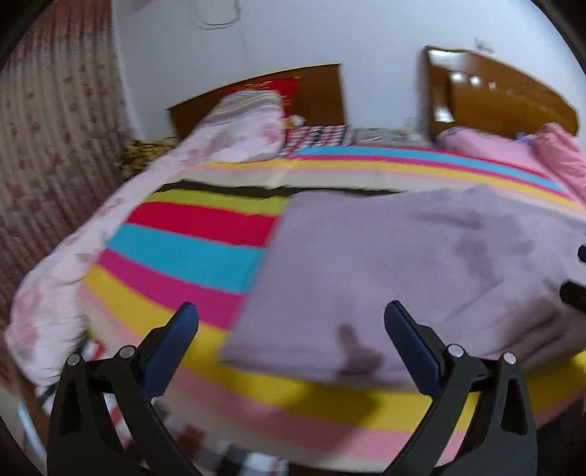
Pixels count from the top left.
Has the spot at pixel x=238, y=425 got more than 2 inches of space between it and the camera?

yes

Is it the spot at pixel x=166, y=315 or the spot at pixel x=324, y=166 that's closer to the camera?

the spot at pixel x=166, y=315

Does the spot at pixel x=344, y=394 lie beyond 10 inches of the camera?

no

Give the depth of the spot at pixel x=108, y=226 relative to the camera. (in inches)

around 21 inches

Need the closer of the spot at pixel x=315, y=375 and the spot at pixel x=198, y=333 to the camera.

the spot at pixel x=315, y=375

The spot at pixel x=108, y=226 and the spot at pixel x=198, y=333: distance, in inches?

around 24 inches

